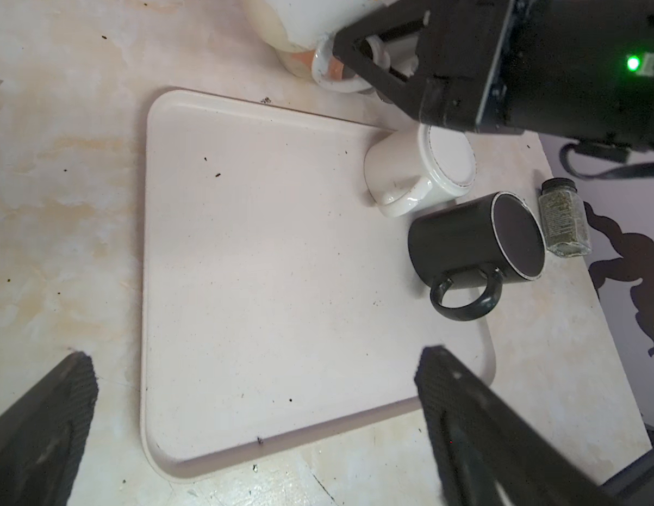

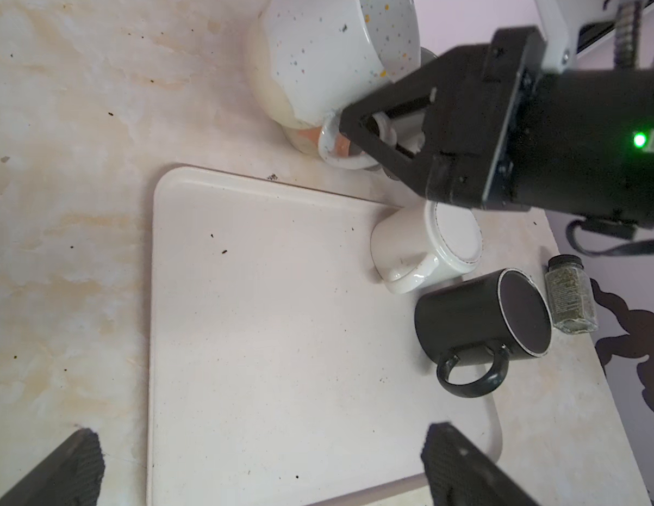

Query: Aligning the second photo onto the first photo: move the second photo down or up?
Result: Up
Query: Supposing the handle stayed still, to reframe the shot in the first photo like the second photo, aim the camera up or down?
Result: Up
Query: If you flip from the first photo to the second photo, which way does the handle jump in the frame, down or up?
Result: Down
